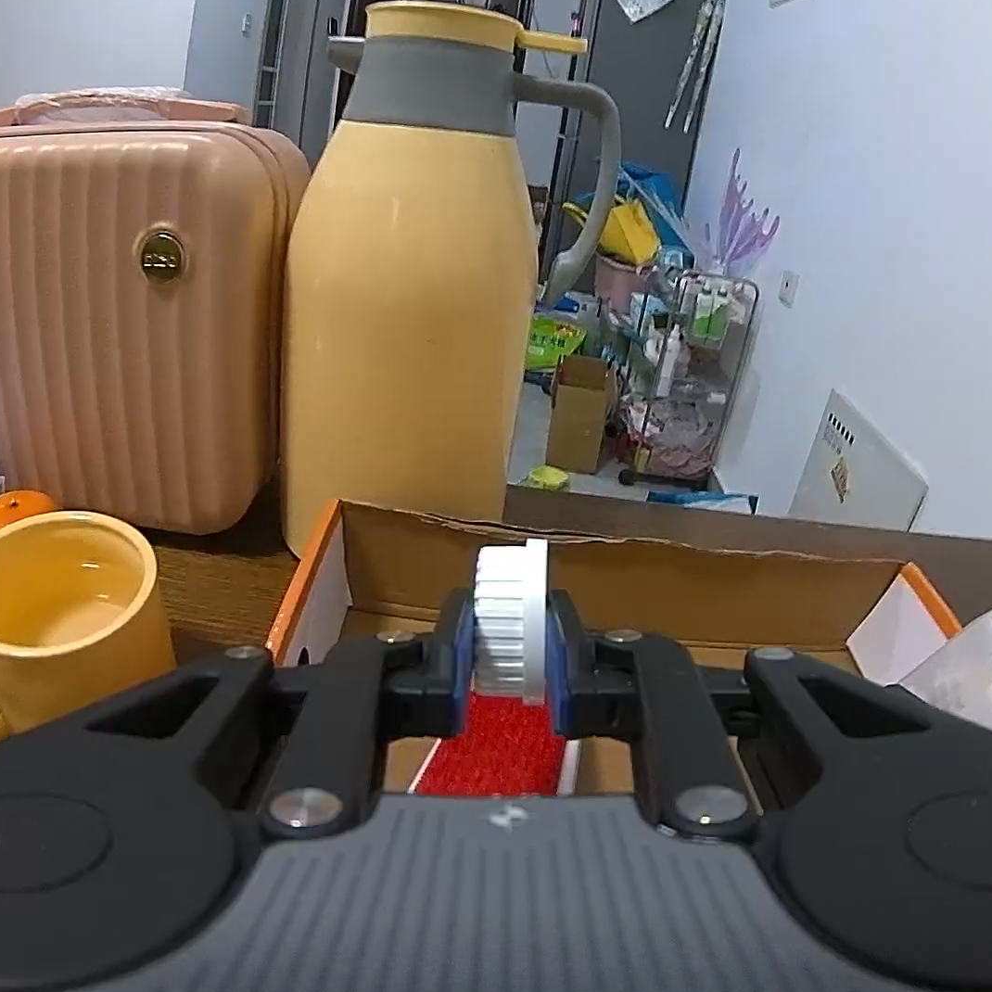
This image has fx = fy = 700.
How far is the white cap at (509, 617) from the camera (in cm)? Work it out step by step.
Real span: about 3.1 cm
Endpoints: (507, 696), (511, 546)
Span in pixels = sqrt((511 - 507)^2 + (696 - 546)^2) = 150 px
Distance from the camera = focal length * real span / span in pixels = 700 * 3.1 / 150 = 14.5 cm
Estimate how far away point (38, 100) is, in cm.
33.7
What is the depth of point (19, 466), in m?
0.349
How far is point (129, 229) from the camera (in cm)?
29.5
